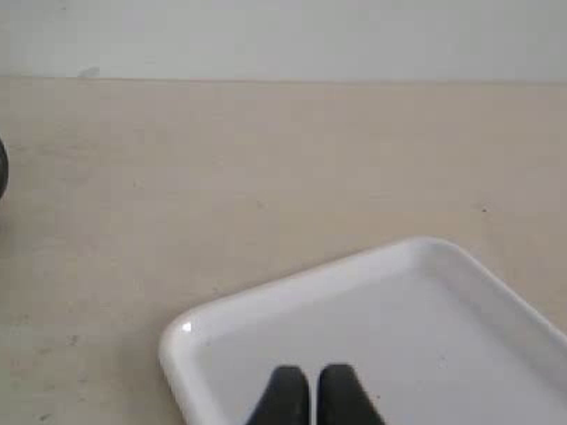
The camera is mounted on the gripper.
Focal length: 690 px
<question>I wonder if the white tray @ (466, 368) is further away from the camera than pixel (320, 58). Return JSON.</question>
<answer>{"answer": false}</answer>
<question>Which is farther away in this picture, pixel (128, 225) or pixel (38, 97)? Return JSON.</question>
<answer>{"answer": "pixel (38, 97)"}</answer>
<question>From this vantage point, how far off is pixel (343, 111)? Answer in centimetres. Return JSON.</question>
<answer>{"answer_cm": 61.0}</answer>
